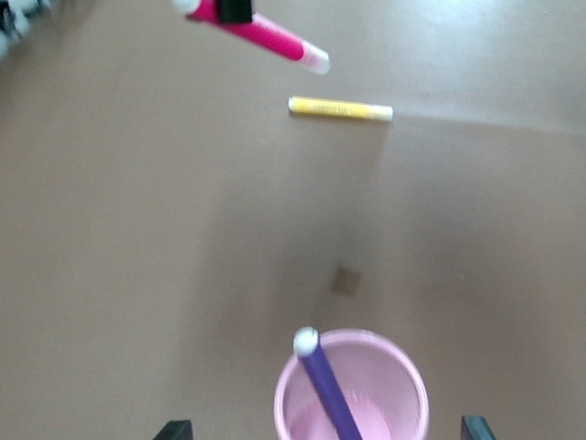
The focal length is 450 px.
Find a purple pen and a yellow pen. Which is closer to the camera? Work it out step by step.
Purple pen: pixel (329, 397), depth ~ 27.0 cm
Yellow pen: pixel (340, 109), depth ~ 58.7 cm
Compare the depths: 27.0 < 58.7
Answer: purple pen
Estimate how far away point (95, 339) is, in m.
0.372
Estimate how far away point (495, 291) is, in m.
0.449
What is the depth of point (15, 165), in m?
0.477
